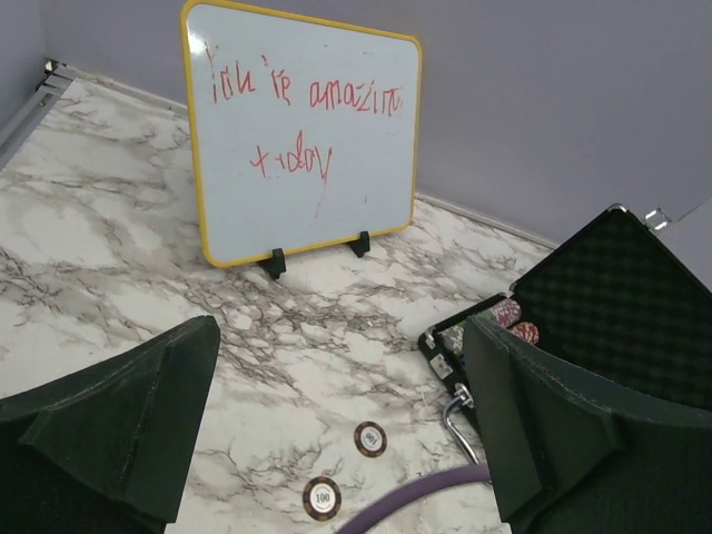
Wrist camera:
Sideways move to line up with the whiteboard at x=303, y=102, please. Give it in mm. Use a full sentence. Taken left-right from the claw, the whiteboard at x=303, y=102 is located 61 mm left.
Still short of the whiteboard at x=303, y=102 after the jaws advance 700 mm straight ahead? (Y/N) N
